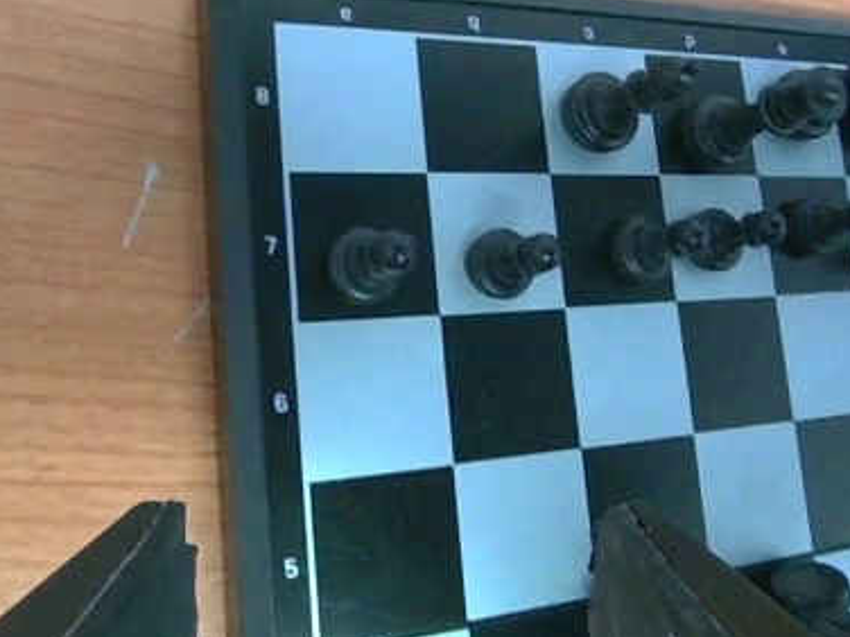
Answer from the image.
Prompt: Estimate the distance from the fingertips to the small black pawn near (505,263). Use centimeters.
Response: 10.3

